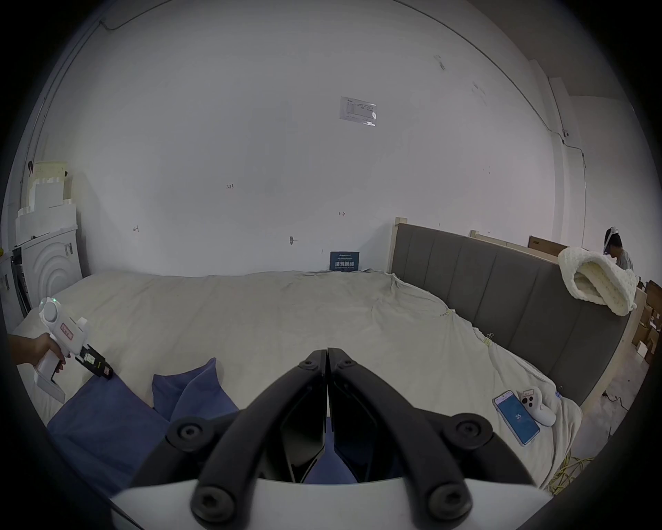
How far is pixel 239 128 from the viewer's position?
2.618ft

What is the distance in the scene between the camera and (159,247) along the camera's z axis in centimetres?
84.3

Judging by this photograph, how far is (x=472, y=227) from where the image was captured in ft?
4.506

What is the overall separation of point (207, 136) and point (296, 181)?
1.890 ft

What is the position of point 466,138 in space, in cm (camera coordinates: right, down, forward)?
(109.6, -102.8, 112.4)

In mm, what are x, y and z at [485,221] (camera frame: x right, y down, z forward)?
(1409, -400, 1404)

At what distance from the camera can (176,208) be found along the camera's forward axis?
82.3 centimetres

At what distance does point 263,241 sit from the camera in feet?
3.309

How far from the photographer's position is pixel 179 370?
32.1 cm

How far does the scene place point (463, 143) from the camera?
1130mm

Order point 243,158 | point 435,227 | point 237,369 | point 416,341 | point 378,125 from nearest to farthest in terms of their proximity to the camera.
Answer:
point 237,369 < point 416,341 < point 243,158 < point 378,125 < point 435,227

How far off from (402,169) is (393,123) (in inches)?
12.20

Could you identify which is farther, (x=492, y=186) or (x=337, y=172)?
(x=492, y=186)

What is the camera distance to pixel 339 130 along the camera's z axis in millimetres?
929

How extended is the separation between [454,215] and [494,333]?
1.123 m

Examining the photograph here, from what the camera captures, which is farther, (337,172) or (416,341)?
(337,172)

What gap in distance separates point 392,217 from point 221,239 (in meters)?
1.006

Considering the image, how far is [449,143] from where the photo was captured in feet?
3.619

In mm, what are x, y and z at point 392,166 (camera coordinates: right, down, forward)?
(375, -602, 1065)

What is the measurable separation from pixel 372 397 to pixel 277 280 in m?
0.900

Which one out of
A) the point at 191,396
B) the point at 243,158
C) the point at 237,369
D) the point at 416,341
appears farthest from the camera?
the point at 243,158

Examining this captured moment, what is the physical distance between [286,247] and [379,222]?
1.857 ft

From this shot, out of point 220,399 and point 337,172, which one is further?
point 337,172
